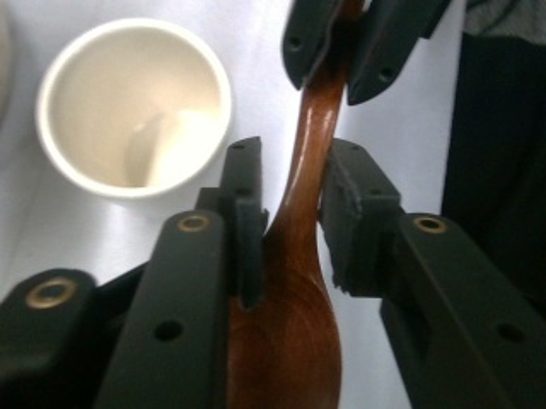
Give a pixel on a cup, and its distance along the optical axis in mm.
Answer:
(133, 106), 164 mm

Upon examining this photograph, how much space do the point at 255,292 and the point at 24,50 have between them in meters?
0.202

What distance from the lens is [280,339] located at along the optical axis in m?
0.093

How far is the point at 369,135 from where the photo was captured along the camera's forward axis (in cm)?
19.5

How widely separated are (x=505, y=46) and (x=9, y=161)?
36.4cm

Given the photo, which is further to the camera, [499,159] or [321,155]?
[499,159]

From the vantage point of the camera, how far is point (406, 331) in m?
0.075

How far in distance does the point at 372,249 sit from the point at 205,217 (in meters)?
0.038

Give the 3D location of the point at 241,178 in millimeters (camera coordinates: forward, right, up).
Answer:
(91, -8, 6)

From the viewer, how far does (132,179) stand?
0.174 metres

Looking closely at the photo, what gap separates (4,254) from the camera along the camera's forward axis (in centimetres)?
17.7

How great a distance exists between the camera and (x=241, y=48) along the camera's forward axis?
0.663 ft

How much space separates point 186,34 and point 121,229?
0.333ft

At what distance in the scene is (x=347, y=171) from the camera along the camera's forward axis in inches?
3.56

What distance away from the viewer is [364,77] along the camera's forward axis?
0.315ft

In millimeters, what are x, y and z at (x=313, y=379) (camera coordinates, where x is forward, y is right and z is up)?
(94, 10, -44)

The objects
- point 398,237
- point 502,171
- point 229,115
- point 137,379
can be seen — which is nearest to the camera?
point 137,379

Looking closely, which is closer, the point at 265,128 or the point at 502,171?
the point at 265,128
